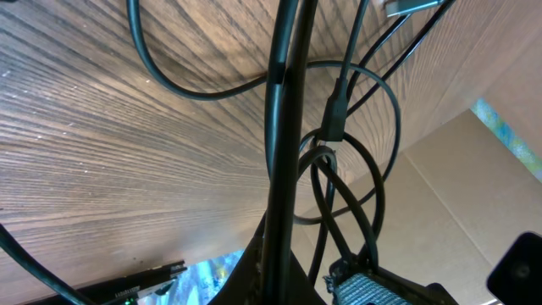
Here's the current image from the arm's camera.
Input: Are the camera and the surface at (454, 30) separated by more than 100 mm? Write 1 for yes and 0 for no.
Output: 1
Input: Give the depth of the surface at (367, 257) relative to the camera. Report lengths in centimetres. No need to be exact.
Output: 13 cm
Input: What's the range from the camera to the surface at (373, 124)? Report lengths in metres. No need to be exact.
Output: 0.39 m
